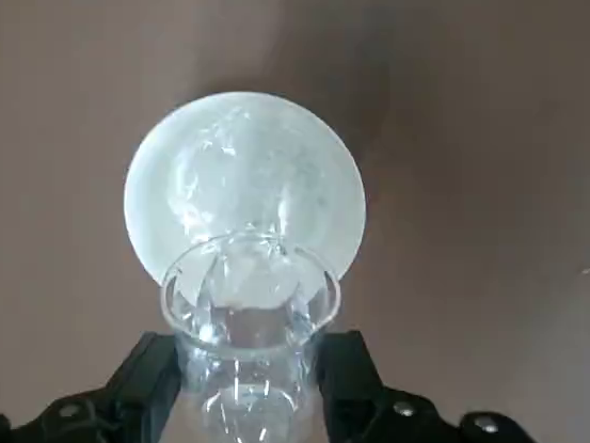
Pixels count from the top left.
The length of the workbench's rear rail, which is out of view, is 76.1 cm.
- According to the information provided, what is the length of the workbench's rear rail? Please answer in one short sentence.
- The workbench's rear rail is 76.1 cm long.
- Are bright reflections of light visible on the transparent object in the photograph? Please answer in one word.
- Yes
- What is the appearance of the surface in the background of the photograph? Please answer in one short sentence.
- The surface is plain and brown.
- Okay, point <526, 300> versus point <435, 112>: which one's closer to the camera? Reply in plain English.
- For point <526, 300> versus point <435, 112>, closer to the camera is point <435, 112>.
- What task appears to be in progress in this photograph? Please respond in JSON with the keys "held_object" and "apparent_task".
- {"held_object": "clear, cup-like container", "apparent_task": "holding the container near a round white bowl, possibly to pour into it"}
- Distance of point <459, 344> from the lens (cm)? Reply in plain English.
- The range from the camera to point <459, 344> is 28.6 cm.
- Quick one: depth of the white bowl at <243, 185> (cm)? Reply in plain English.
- The photo places the white bowl at <243, 185> at a depth of 23.2 cm.
